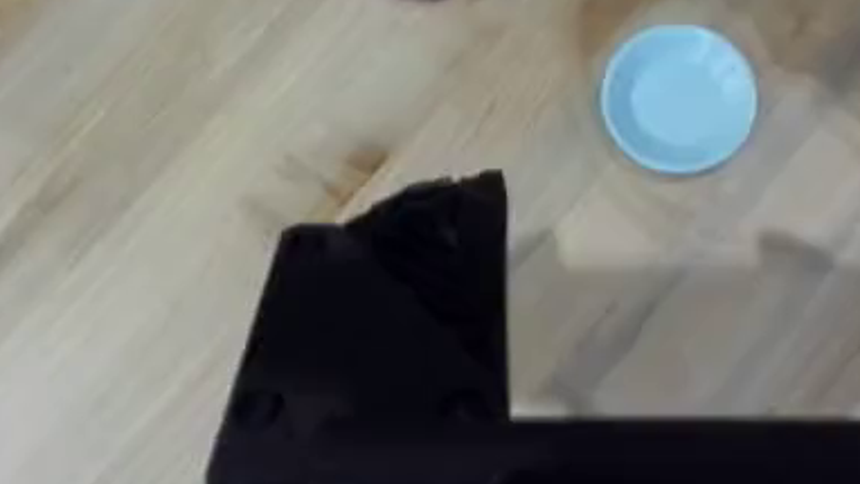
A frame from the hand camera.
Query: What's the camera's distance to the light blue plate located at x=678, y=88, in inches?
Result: 17 in
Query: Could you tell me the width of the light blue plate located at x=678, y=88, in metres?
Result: 0.08 m
